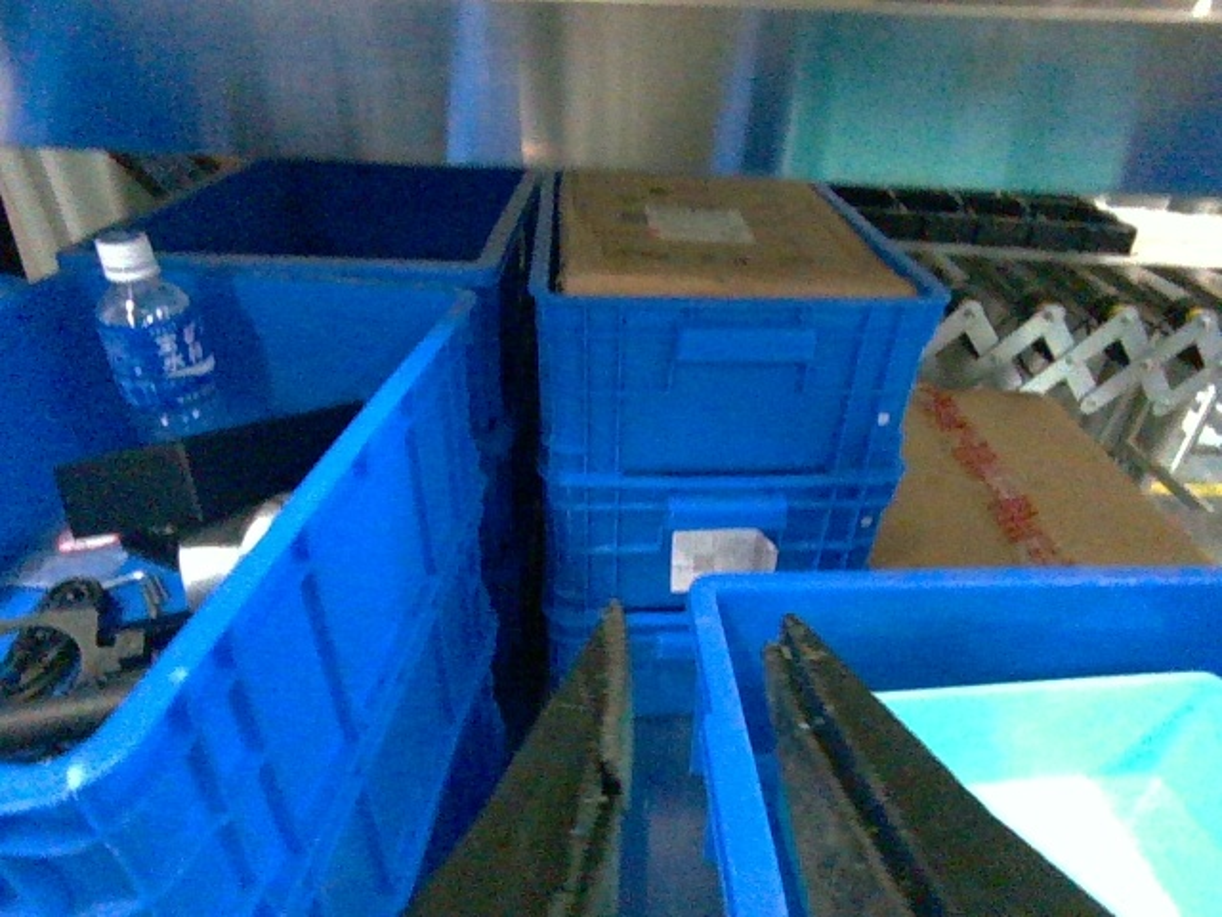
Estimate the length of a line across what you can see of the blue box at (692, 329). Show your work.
Physical size ~ 30.0 cm
Endpoints: (539, 326), (929, 336)
Apparent size = sqrt((929 - 539)**2 + (336 - 326)**2) = 390 px
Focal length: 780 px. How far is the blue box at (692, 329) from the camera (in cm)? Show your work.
Distance from the camera = focal length * physical size / apparent size = 780 * 30.0 / 390 = 60.0 cm
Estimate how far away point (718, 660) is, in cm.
45.0
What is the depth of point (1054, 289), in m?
1.164
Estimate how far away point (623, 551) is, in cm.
68.4
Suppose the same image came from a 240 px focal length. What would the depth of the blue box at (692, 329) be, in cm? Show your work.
Distance from the camera = focal length * physical size / apparent size = 240 * 30.0 / 390 = 18.5 cm
